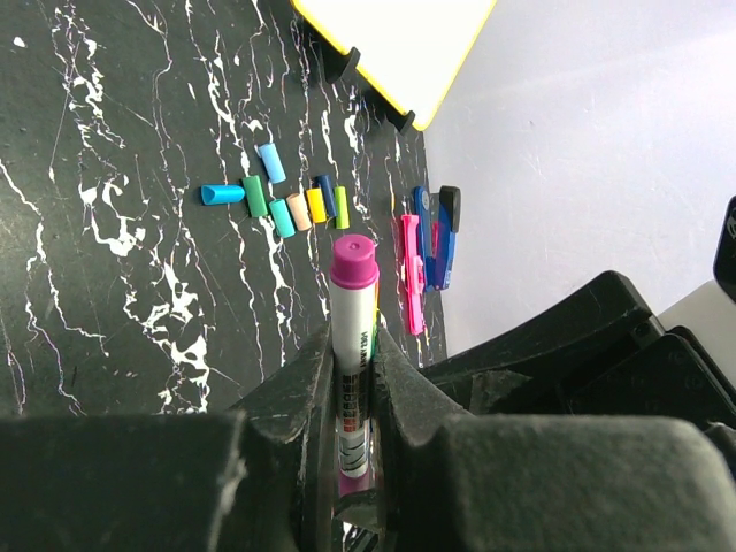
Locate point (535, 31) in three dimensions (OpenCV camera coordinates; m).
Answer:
(0.252, -0.355, 0.640)

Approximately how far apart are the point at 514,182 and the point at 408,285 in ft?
0.798

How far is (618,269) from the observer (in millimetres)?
635

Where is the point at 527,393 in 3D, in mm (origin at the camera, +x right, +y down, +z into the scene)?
(67, 46, 179)

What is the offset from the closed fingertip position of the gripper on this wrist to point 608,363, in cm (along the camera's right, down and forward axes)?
(9.6, 1.3, 2.0)

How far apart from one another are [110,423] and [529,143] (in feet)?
2.350

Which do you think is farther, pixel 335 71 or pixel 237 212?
pixel 335 71

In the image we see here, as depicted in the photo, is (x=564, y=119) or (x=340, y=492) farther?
(x=564, y=119)

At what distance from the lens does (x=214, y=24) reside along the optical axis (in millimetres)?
319

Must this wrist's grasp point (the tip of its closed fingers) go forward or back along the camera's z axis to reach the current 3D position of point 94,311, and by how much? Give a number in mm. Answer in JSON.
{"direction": "forward", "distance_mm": 83}

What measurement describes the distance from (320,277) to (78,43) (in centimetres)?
25.0

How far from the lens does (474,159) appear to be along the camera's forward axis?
2.295 feet

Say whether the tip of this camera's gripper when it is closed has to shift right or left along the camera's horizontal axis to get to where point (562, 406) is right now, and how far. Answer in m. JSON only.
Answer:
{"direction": "right", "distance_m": 0.084}

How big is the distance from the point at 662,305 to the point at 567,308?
559mm

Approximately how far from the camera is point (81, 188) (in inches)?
9.04

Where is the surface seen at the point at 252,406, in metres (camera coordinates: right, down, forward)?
(-0.019, 0.023, 0.081)

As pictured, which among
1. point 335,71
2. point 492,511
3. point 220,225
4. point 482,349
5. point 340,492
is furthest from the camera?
point 335,71

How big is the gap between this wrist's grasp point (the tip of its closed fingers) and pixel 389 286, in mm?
404

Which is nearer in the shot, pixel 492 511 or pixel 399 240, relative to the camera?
pixel 492 511

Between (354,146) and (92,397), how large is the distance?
36.2cm

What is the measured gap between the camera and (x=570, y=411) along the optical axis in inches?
6.96

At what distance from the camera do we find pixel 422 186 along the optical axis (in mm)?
654

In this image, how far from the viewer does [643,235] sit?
0.616 metres

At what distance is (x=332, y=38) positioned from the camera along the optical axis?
1.334 feet

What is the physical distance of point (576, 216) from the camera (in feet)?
2.129

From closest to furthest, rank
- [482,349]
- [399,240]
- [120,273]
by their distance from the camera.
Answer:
[482,349], [120,273], [399,240]

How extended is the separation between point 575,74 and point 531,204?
187mm
